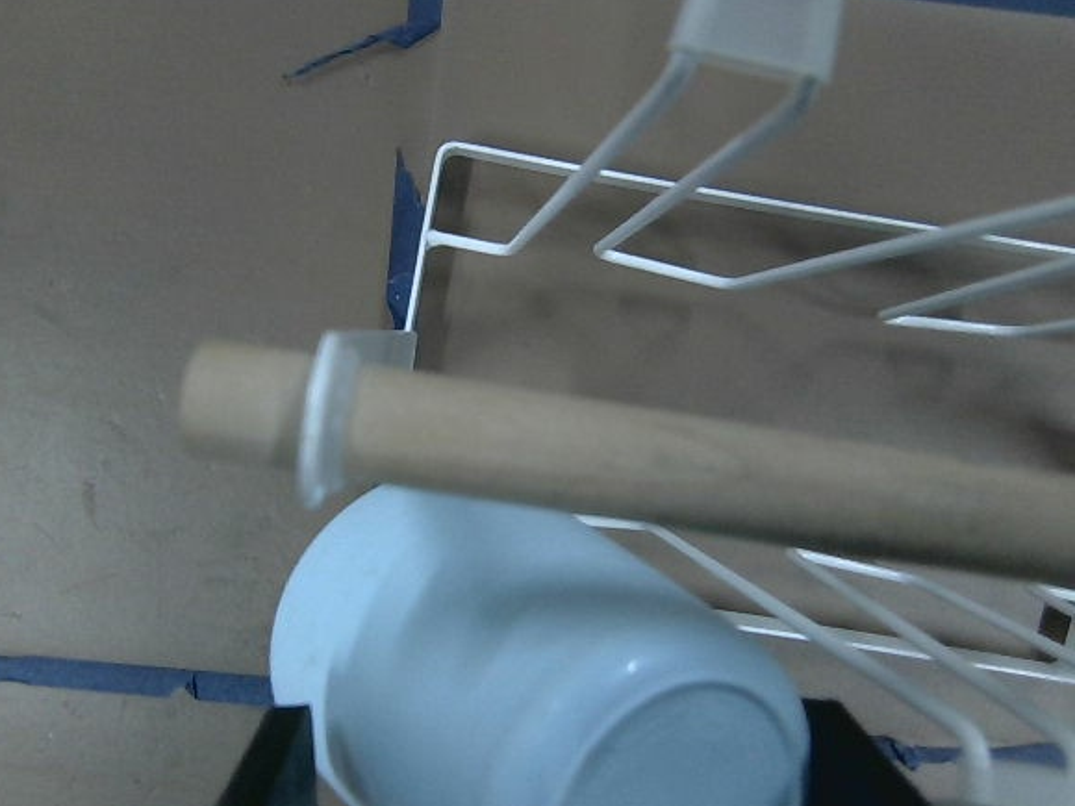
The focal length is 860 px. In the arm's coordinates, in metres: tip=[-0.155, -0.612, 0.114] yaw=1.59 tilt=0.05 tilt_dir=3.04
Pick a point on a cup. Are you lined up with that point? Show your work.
Cup: at (536, 695)
Going straight down, the gripper lands at: (523, 587)
Offset right in the picture ≈ -0.005 m
Offset up in the picture ≈ 0.026 m (measured parallel to the ground, though from here the point appears below the landing spot)
Picture right, in the arm's axes = (cos(yaw), sin(yaw)) = (cos(1.59), sin(1.59)) = (-0.019, 1.000)
Picture up, in the arm's axes = (-sin(yaw), cos(yaw)) = (-1.000, -0.019)
Move = offset right × picture right + offset up × picture up = -0.005 × (-0.019, 1.000) + 0.026 × (-1.000, -0.019) = (-0.026, -0.005) m
Target = tip + move = (-0.155, -0.612) + (-0.026, -0.005) = (-0.181, -0.617) m
Length of the move = √((-0.026)² + (-0.005)²) = 0.026 m
Lined up (within 0.02 m)? 0.026 ≥ 0.02, so no
